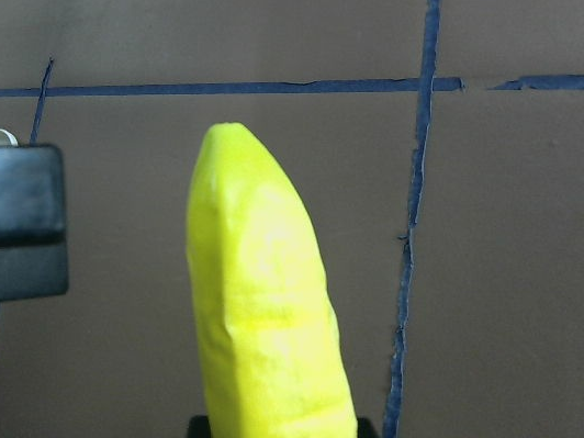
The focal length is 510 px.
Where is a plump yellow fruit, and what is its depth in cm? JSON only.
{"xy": [274, 382], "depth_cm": 11.2}
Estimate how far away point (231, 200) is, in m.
0.12
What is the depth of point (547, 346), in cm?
30.3
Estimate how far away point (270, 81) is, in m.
0.43
